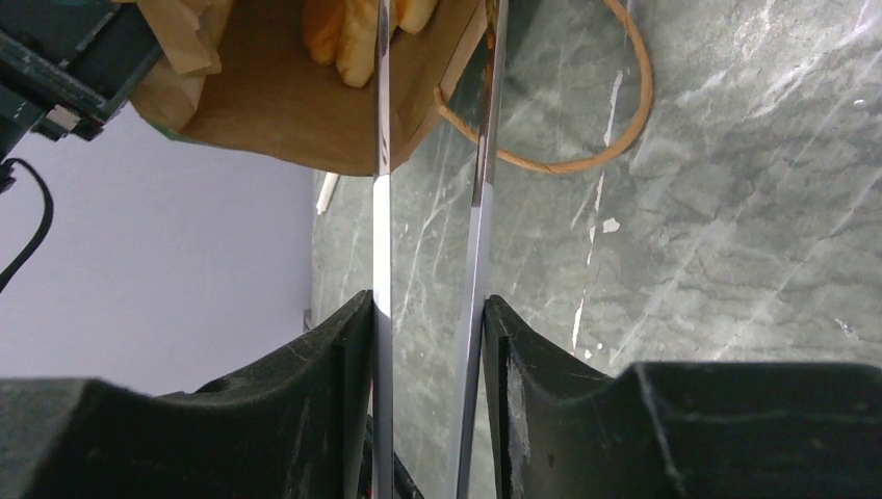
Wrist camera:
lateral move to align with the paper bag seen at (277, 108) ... Left: 4.0 in
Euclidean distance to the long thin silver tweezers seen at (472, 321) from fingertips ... 0.8 in
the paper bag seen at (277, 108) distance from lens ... 10.9 in
